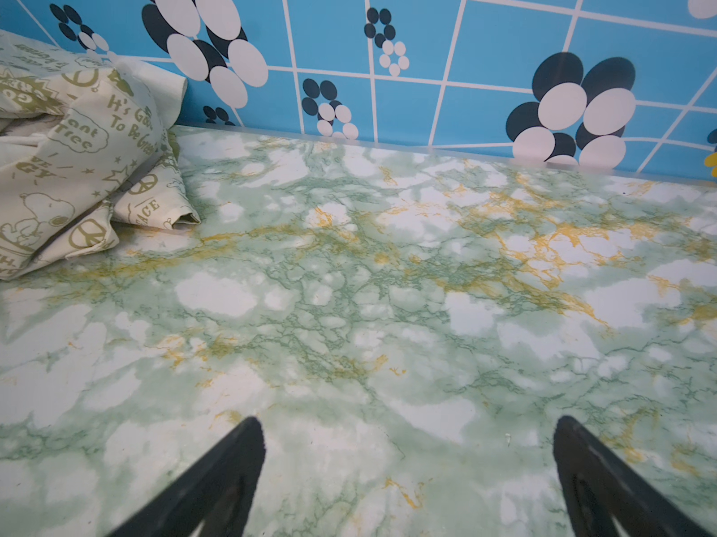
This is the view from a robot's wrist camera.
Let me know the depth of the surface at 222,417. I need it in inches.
9.9 in
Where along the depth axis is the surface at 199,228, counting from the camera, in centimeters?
36.9 cm
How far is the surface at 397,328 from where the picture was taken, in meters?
0.268 m
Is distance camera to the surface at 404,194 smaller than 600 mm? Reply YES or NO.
YES
